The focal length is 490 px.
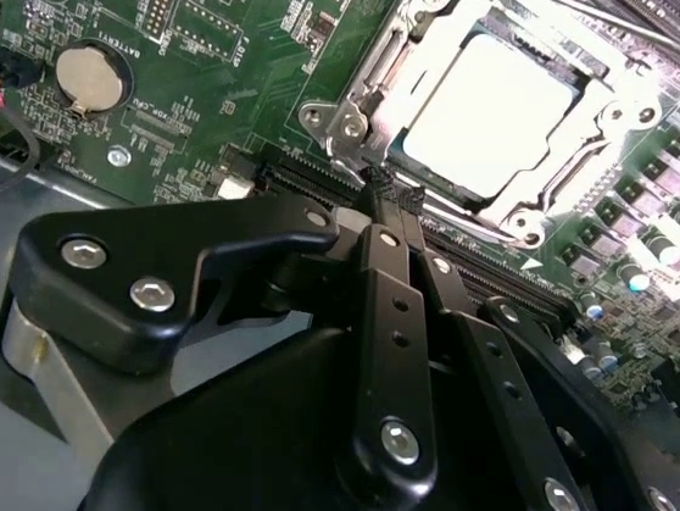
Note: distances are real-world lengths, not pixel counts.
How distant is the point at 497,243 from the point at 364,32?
92 millimetres

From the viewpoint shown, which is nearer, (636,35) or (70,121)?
(636,35)

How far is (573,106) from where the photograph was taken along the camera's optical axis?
147mm

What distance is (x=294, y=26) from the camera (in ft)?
0.47

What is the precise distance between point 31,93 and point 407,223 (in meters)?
0.13

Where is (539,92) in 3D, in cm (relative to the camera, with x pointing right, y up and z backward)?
(6.0, 4.9, -14.3)

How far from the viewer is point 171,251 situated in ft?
0.27

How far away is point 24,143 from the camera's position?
15.9 cm

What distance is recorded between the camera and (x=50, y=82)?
0.15m

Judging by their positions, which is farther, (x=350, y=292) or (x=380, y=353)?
(x=350, y=292)

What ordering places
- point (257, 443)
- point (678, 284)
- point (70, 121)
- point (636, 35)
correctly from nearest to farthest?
point (257, 443), point (636, 35), point (70, 121), point (678, 284)

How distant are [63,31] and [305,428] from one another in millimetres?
144

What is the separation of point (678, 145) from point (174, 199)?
17.6 centimetres

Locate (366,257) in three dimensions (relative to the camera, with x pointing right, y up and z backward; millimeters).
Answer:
(6, 0, -108)

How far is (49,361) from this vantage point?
0.07m

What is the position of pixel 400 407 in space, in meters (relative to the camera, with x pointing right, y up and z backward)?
(0.008, -0.021, -0.068)

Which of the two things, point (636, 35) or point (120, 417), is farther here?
point (636, 35)

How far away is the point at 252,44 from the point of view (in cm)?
14.6

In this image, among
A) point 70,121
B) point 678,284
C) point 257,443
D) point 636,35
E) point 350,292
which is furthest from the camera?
point 678,284

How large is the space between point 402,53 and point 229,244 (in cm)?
8.5

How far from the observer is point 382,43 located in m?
0.14

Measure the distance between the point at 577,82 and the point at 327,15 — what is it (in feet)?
0.26

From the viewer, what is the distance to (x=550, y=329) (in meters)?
0.20
